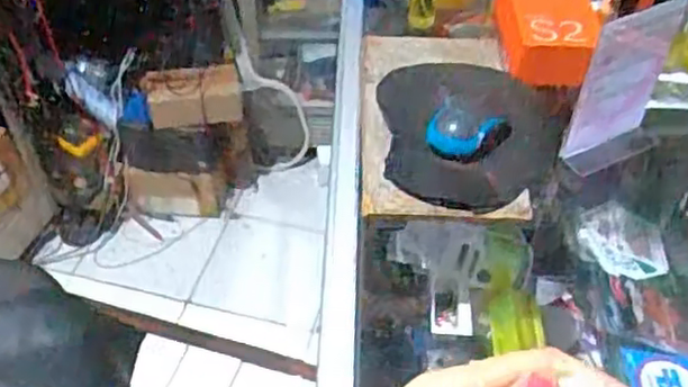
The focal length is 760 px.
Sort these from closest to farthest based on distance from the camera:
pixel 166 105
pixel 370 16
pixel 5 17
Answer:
1. pixel 370 16
2. pixel 5 17
3. pixel 166 105

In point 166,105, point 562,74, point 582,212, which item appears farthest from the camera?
point 166,105

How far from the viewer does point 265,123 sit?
6.993ft

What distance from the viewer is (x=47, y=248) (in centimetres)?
186.4

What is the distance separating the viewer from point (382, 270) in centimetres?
90.3

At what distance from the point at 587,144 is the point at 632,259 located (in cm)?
37.3

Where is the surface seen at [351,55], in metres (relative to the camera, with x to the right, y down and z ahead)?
(0.009, -0.196, 1.105)

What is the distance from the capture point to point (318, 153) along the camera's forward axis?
6.691 feet

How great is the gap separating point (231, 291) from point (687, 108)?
3.794ft

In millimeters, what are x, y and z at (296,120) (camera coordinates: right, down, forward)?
(-134, -199, 2106)

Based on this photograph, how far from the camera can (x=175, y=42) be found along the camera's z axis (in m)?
1.754

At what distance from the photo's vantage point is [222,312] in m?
1.737

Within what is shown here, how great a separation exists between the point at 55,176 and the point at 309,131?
68.5cm

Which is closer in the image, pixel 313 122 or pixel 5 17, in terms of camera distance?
pixel 5 17

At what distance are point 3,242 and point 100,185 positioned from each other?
27.3cm

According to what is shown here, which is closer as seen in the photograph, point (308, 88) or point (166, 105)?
point (166, 105)

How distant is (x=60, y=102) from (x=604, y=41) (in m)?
1.375

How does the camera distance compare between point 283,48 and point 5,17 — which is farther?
point 283,48

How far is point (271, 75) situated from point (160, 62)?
12.62 inches

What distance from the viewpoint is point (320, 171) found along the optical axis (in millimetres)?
2019

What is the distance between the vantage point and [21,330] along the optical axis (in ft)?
3.728

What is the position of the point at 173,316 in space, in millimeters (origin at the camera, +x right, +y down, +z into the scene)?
(-399, 288, 1736)

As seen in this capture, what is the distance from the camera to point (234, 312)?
1.734 meters
